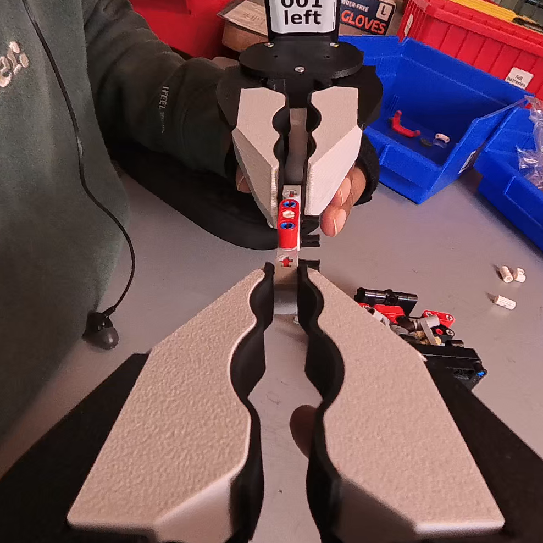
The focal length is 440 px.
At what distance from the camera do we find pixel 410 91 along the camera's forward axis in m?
0.716

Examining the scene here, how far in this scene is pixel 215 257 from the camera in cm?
33.6

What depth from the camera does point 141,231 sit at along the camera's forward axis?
13.32 inches

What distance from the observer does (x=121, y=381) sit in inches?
3.46

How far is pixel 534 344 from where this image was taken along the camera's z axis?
13.83 inches

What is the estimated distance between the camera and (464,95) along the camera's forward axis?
67.5 centimetres

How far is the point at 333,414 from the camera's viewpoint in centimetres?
7.9

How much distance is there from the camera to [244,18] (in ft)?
2.518
